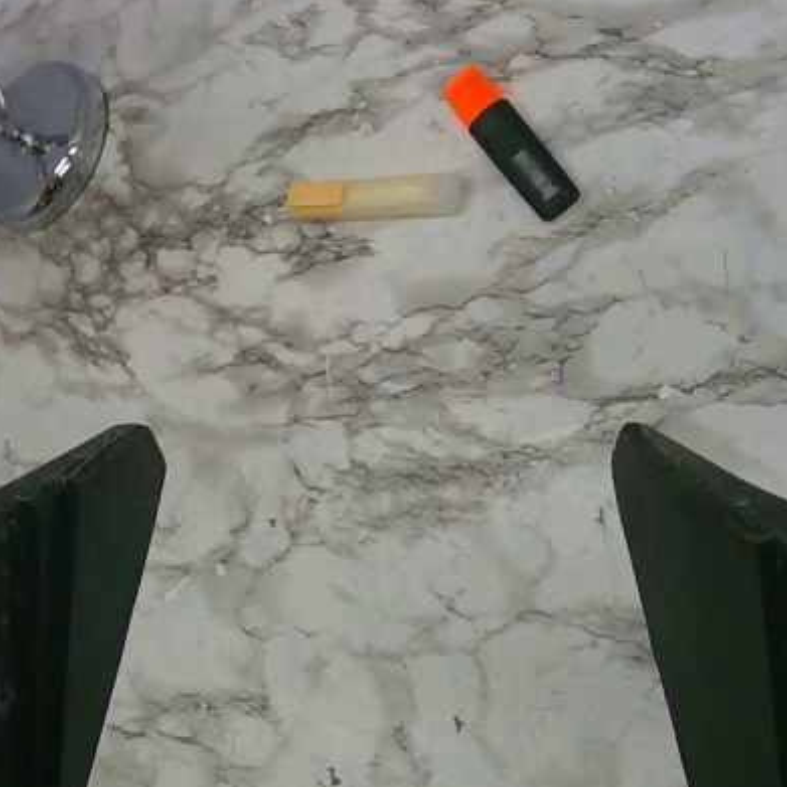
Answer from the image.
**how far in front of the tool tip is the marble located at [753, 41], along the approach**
11.0 inches

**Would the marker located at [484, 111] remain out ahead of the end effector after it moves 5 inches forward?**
Yes

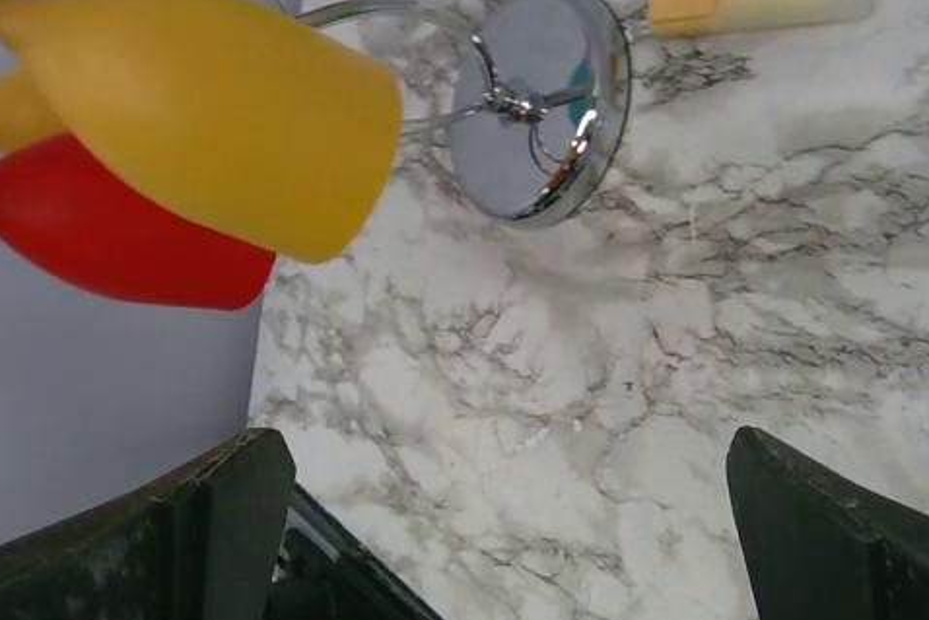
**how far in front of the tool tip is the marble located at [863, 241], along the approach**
6.2 inches

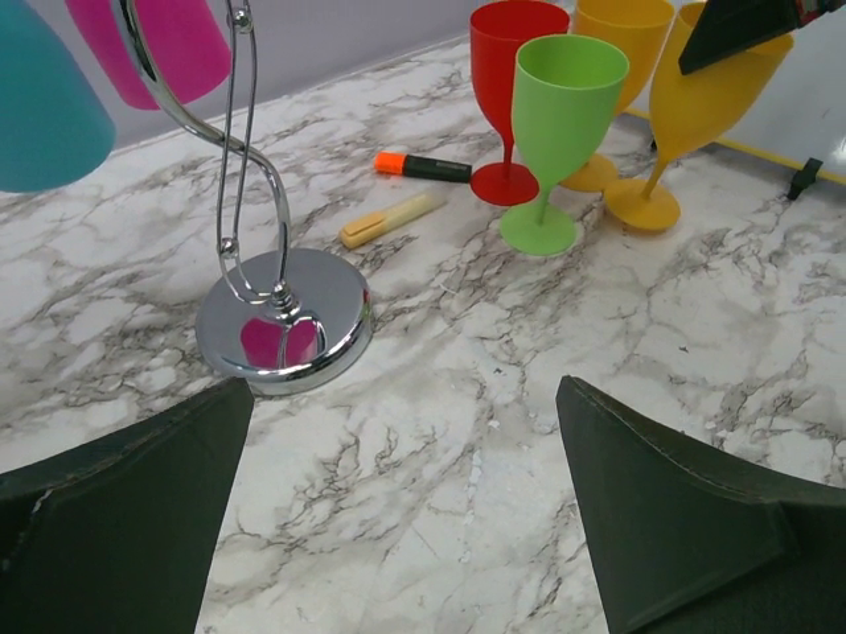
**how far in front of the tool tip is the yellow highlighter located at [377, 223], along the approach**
12.3 inches

